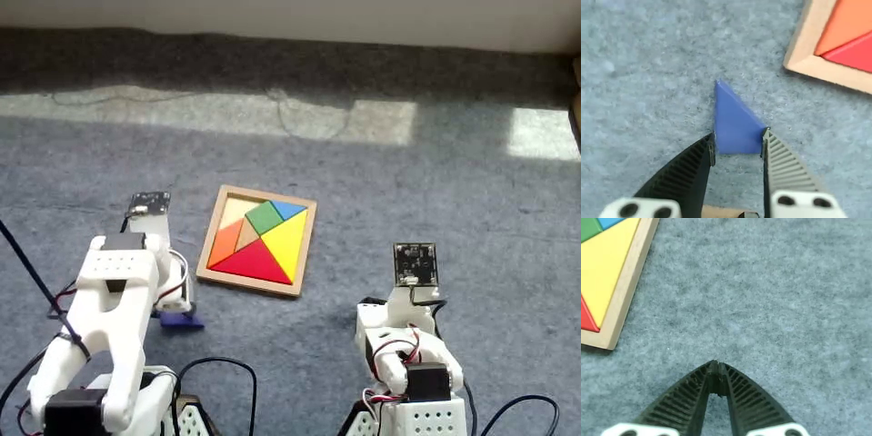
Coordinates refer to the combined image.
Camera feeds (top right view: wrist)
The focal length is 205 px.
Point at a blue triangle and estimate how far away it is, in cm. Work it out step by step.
Position in the image: (733, 120)
Edges: (714, 116), (757, 117)
Span in pixels = √((757 − 714)² + (117 − 116)²) = 43 px
True span ≈ 2.5 cm
Depth = focal length × true span ÷ span in pixels = 205 × 2.5 ÷ 43 = 11.9 cm
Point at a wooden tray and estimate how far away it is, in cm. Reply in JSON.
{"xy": [803, 46], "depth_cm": 9.7}
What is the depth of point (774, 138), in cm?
11.5
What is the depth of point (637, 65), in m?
0.112
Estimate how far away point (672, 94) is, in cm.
12.0
